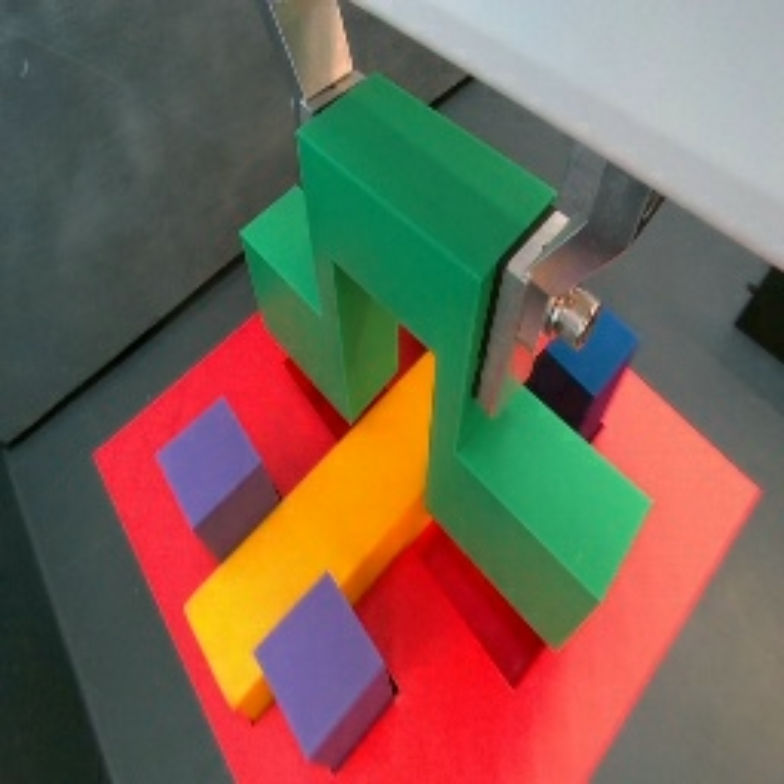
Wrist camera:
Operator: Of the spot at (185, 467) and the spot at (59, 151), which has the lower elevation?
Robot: spot at (59, 151)
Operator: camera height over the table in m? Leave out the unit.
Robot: 0.263
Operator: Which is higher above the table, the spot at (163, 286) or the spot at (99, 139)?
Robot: spot at (99, 139)
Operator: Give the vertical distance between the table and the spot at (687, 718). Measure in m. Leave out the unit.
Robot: 0.000
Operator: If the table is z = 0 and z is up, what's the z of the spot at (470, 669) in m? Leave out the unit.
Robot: 0.053
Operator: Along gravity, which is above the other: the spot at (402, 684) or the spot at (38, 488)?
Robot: spot at (402, 684)
